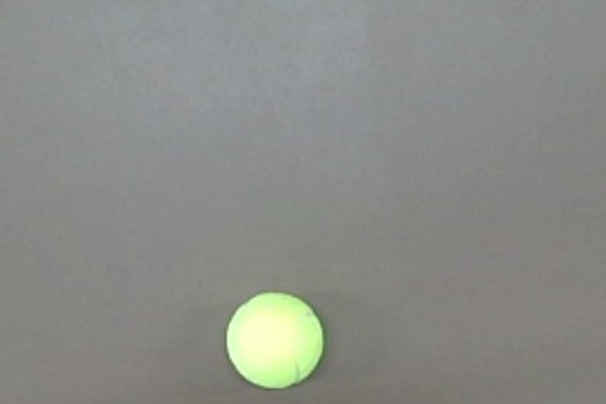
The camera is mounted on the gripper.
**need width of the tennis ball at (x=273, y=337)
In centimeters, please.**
6 cm.

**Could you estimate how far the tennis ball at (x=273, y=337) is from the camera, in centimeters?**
59 cm.

